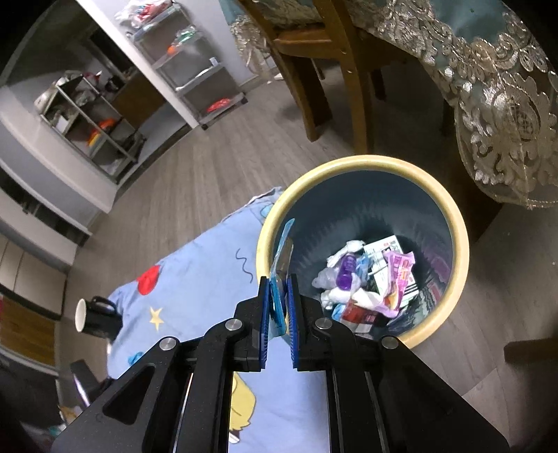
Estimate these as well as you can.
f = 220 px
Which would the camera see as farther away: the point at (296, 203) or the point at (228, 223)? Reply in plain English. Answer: The point at (228, 223), it's more distant.
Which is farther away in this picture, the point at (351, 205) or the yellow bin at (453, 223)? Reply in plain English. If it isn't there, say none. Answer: Probably the point at (351, 205).
